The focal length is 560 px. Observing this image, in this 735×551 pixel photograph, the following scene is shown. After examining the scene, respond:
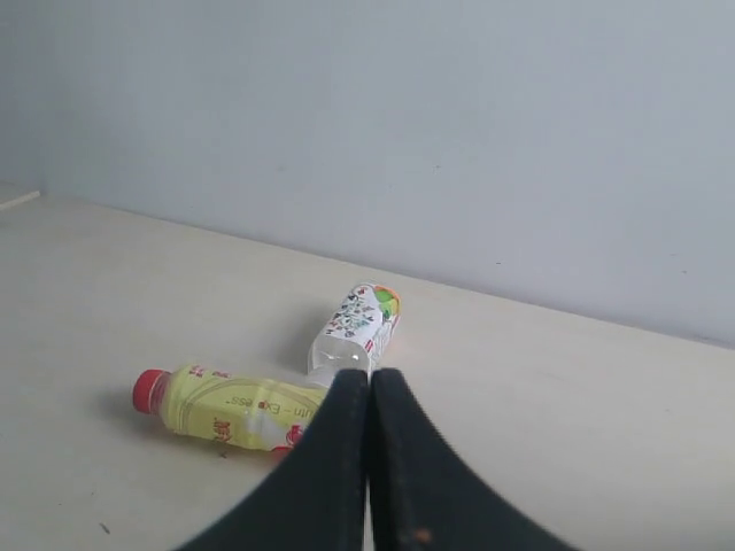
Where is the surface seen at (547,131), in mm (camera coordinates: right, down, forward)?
(208, -140, 650)

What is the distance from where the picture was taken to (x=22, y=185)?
1.072 m

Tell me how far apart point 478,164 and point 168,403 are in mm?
443

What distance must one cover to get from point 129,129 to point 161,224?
0.521 ft

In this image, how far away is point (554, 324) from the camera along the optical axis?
2.315 ft

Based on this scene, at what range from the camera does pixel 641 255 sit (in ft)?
2.216

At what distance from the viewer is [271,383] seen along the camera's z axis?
51.1cm

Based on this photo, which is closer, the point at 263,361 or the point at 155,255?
the point at 263,361

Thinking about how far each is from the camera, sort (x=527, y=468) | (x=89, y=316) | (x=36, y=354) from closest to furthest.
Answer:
(x=527, y=468), (x=36, y=354), (x=89, y=316)

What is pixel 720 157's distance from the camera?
59.4cm

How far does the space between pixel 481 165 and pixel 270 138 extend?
303mm

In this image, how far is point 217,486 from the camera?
0.488 m

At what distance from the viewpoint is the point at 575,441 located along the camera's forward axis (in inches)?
21.15

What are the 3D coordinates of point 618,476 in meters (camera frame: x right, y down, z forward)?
(0.222, 0.196, 0.502)

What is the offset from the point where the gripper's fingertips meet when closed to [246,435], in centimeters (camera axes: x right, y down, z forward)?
(-10.3, 12.6, 37.2)

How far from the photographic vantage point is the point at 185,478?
0.494 metres

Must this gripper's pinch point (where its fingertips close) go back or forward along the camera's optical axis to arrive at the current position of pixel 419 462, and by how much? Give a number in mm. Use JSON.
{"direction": "back", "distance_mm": 39}

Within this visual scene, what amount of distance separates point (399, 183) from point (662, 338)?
374mm

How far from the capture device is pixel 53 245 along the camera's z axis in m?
0.873

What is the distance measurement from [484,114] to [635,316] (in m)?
0.317

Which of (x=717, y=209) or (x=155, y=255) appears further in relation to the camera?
(x=155, y=255)

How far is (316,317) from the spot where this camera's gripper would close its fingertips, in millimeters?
598

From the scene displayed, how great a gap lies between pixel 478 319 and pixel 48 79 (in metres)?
0.774

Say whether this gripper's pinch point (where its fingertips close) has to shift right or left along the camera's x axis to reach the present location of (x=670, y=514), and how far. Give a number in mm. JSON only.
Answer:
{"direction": "right", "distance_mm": 250}

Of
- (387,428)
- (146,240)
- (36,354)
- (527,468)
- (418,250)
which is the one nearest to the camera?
(387,428)

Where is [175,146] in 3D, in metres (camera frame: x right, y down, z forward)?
(-0.296, -0.166, 0.883)

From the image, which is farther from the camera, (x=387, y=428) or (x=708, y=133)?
(x=708, y=133)
